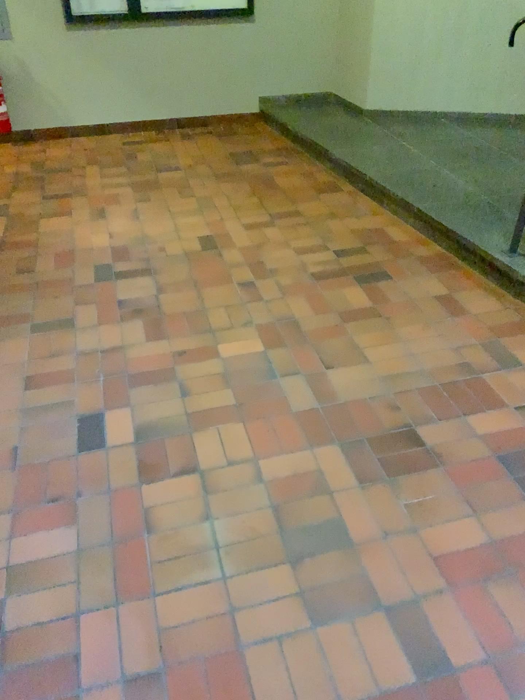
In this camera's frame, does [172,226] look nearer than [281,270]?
No

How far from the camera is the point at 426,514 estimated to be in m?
1.85

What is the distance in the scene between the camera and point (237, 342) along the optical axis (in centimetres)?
263

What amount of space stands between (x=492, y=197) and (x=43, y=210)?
2860mm

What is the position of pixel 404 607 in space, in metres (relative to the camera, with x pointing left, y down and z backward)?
(-0.39, 0.73, -1.60)

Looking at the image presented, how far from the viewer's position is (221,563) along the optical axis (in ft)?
5.63

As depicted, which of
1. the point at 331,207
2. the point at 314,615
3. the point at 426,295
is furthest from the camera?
the point at 331,207

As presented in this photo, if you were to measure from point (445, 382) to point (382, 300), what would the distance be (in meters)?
0.65

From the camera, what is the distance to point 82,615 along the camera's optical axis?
159cm

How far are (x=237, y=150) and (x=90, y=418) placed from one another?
126 inches

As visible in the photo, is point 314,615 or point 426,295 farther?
point 426,295

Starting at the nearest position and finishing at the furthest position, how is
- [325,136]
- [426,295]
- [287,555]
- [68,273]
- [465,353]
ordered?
[287,555]
[465,353]
[426,295]
[68,273]
[325,136]

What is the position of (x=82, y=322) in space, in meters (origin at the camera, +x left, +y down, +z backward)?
(0.85, -0.09, -2.76)

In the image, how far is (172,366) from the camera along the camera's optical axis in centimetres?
248

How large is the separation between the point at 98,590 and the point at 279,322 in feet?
4.81

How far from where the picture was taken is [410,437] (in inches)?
83.9

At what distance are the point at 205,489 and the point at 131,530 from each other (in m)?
0.27

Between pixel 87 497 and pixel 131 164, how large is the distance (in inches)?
130

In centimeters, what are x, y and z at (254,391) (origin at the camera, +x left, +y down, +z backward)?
(3, 20, -236)

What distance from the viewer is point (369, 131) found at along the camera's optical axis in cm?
470

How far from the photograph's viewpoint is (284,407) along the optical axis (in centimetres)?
228

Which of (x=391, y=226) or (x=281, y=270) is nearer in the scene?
(x=281, y=270)

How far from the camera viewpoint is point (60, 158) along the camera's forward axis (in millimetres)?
4723
